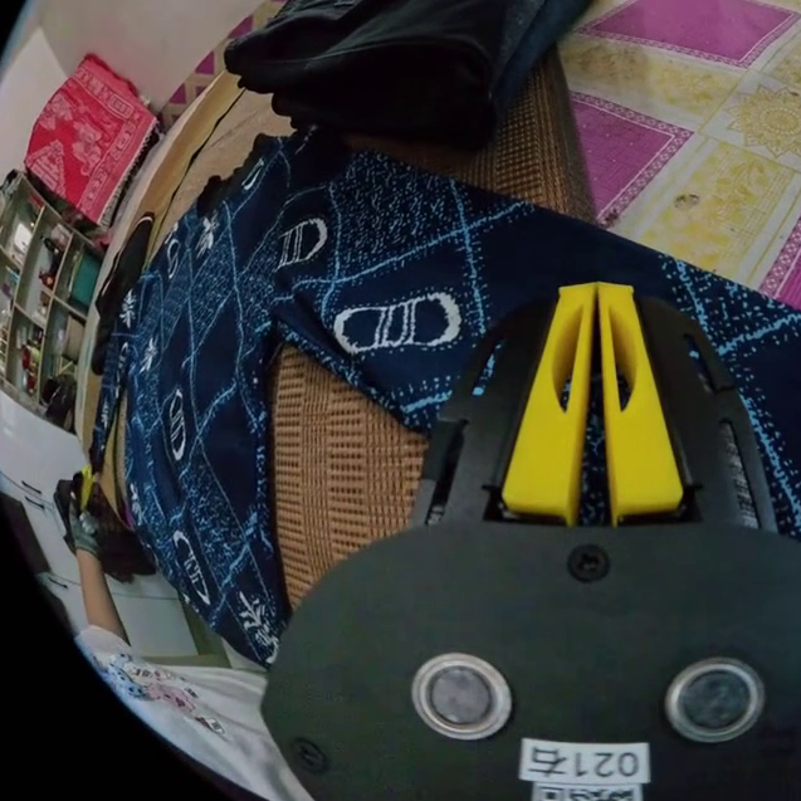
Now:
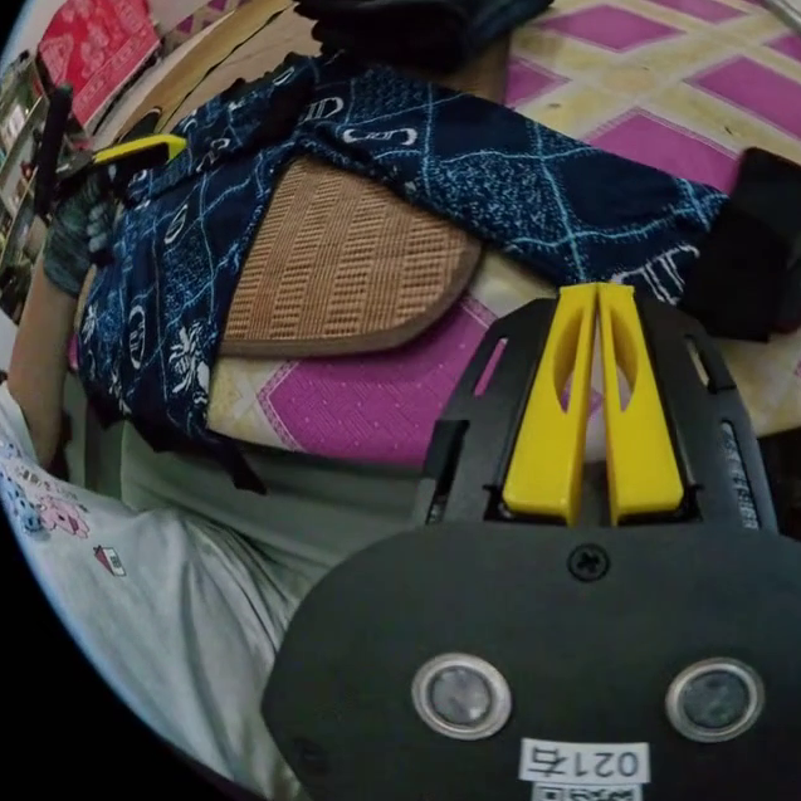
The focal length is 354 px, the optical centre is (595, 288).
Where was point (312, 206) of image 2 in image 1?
[331, 462]
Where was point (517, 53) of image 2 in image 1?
[579, 87]
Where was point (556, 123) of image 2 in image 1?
[708, 250]
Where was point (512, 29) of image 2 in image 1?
[558, 44]
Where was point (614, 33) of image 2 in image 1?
[712, 30]
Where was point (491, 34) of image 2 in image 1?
[531, 61]
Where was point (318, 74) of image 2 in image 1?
[290, 171]
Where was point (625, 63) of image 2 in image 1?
[758, 87]
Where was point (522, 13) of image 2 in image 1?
[565, 14]
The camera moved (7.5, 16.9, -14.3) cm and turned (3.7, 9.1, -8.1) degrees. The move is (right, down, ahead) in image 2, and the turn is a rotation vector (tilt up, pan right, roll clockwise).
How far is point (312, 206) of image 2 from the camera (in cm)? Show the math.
Same point in image 1: (331, 462)
Lens distortion: too large to triangulate
Depth by eye ≈ 27.4 cm
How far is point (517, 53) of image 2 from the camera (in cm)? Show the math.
Same point in image 1: (579, 87)
Lens distortion: too large to triangulate
Depth by eye ≈ 42.4 cm
